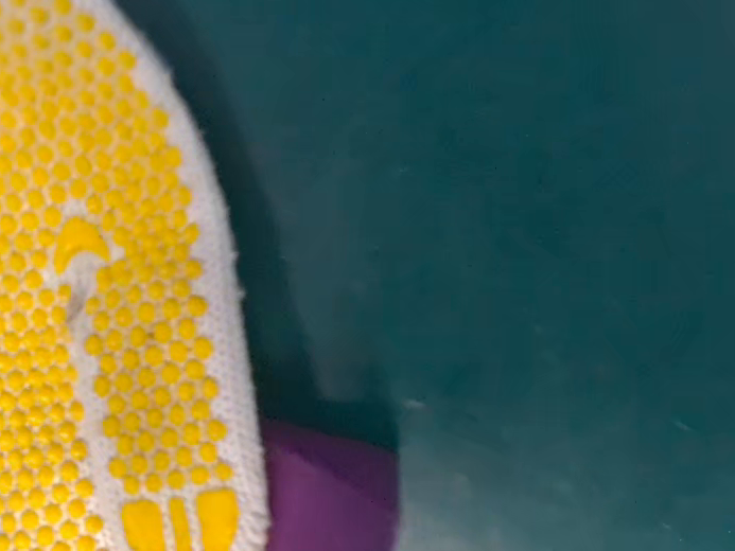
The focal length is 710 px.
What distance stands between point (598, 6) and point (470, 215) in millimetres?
49

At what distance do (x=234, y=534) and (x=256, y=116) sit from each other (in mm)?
78

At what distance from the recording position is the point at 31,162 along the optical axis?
14.5cm

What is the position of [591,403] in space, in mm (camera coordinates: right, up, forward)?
(50, -27, 152)

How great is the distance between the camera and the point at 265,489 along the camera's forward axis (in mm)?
140

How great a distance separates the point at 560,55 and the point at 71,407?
11.9 cm

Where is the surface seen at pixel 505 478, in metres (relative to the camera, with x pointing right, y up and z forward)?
(0.031, -0.043, 0.153)

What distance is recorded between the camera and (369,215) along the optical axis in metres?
0.152

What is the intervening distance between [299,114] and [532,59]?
5.0 cm

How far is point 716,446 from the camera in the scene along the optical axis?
0.499ft

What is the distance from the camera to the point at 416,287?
0.152 m

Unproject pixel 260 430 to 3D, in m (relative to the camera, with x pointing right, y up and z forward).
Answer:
(-0.021, -0.030, 0.147)

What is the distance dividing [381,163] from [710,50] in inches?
2.92

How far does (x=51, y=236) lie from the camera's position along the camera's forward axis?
0.478 ft

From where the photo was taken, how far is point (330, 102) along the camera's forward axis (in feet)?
0.495

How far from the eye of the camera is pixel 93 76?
0.468 ft

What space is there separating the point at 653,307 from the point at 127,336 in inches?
4.30

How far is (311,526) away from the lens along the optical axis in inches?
5.32
